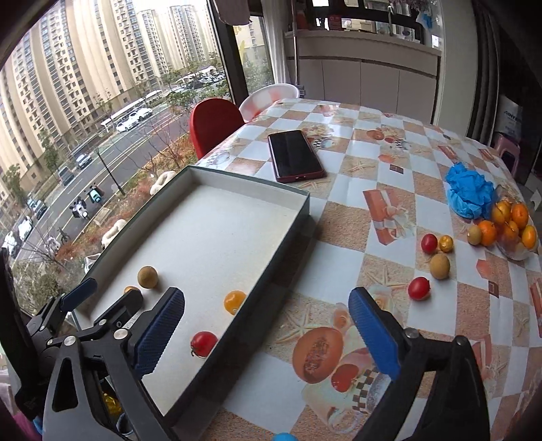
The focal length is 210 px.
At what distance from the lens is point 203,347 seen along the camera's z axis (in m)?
0.149

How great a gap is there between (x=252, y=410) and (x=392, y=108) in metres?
1.731

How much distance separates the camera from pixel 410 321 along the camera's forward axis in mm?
150

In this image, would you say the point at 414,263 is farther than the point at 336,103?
No

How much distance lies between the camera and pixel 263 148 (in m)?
0.378

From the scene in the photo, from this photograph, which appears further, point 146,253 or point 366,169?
point 366,169

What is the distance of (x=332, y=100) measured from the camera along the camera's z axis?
1.327m

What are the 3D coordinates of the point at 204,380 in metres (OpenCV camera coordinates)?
(-0.056, 0.133, 0.146)

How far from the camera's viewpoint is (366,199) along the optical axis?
0.838 feet

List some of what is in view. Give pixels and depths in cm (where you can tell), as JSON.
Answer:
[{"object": "dark phone", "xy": [295, 156], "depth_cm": 33.0}, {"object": "red cherry tomato", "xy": [203, 343], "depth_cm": 15.1}, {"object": "crumpled blue glove", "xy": [469, 193]}, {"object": "brown fruit", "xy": [439, 265], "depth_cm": 15.7}, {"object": "yellow fruit", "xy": [445, 243]}, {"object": "red chair", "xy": [213, 122], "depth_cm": 87.3}]

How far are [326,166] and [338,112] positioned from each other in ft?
0.918

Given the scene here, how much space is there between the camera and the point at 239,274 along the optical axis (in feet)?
0.698

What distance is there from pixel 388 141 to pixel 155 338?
47.0 cm

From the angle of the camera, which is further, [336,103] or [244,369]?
[336,103]

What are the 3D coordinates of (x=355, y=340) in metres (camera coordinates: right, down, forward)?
(0.079, 0.096, 0.154)

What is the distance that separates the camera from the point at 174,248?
0.813 feet

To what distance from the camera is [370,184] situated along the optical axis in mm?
274

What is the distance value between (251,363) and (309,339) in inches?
2.18
